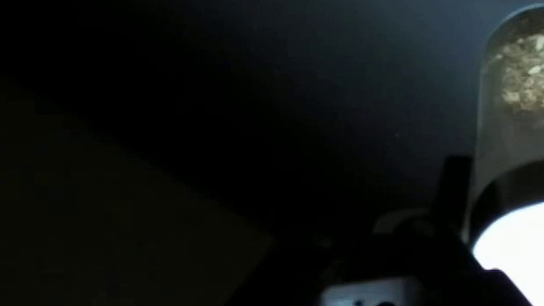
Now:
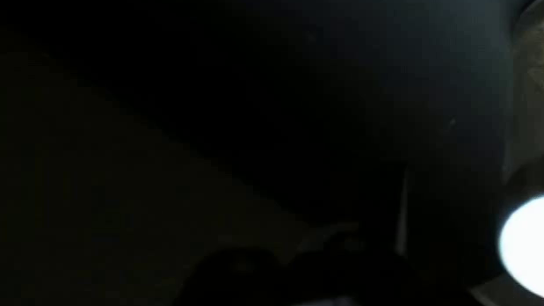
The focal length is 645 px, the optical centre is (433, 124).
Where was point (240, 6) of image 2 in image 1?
[209, 49]
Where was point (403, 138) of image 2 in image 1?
[352, 152]
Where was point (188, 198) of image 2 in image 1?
[171, 216]
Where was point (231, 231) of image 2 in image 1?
[210, 243]
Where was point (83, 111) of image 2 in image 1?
[81, 146]
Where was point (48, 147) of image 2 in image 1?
[53, 173]
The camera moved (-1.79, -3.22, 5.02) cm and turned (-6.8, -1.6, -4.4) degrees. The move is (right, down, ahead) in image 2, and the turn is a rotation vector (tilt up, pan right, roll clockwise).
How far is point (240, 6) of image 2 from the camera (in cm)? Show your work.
In image 1: (209, 49)
Lens distortion: small
Without the rotation = (209, 49) rotated by (6.8, 1.6, 4.4) degrees = (234, -46)
Disparity in y = -46 - 6 = -52 px
Pixels from centre = -46 - 124 = -170 px
Depth = (focal length * move down - pixels from centre * move ahead) / disparity = (645 * (-3.22) - (-170) * 5.02) / (-52) = (-2076.9 - (-853.4)) / (-52) = -1223.5 / (-52) = 23.5 cm
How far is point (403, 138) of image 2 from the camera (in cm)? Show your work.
In image 1: (352, 152)
Lens distortion: small
Without the rotation = (352, 152) rotated by (6.8, 1.6, 4.4) degrees = (371, 70)
Disparity in y = 70 - 138 = -68 px
Pixels from centre = 70 - 124 = -54 px
Depth = (focal length * move down - pixels from centre * move ahead) / disparity = (645 * (-3.22) - (-54) * 5.02) / (-68) = (-2076.9 - (-271.08)) / (-68) = -1805.82 / (-68) = 26.6 cm
